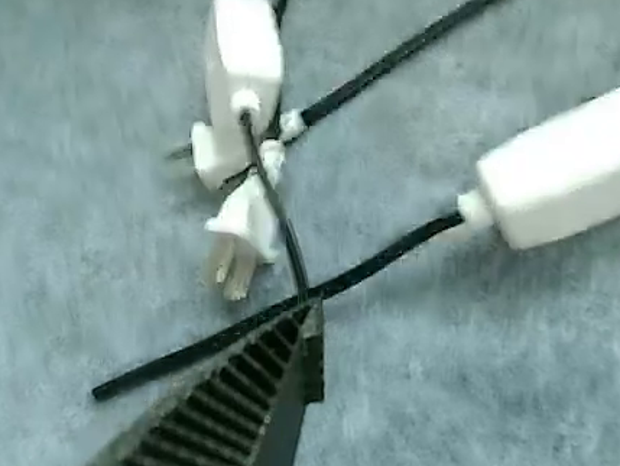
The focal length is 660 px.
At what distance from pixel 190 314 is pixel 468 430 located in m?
0.091

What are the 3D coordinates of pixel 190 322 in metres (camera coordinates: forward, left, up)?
(0.205, 0.037, -0.027)

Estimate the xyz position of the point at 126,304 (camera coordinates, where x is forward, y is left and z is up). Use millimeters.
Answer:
(217, 59, -23)

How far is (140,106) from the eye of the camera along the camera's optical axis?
0.846 feet

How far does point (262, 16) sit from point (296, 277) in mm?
88

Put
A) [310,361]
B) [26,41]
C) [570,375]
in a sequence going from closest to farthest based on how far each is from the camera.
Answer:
[310,361] < [570,375] < [26,41]

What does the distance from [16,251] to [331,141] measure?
0.123 m

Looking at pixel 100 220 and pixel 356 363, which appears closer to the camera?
pixel 356 363

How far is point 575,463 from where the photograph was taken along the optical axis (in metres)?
0.150

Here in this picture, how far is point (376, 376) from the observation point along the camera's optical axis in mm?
174

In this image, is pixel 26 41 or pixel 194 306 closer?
pixel 194 306

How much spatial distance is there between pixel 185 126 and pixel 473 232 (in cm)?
11.8

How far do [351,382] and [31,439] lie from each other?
4.09 inches

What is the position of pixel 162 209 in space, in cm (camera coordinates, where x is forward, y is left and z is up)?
(23.0, 5.1, 0.8)

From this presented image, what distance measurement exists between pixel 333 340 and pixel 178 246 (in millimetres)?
67

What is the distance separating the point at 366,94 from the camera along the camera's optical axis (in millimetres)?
221

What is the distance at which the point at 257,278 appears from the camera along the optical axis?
7.94 inches

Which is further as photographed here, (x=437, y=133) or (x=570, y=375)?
(x=437, y=133)

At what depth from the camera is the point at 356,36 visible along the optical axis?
0.772 ft

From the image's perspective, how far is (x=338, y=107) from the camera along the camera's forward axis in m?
0.222

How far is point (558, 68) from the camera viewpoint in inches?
7.84

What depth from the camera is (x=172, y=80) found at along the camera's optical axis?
0.259m

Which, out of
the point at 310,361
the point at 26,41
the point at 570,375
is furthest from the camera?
the point at 26,41
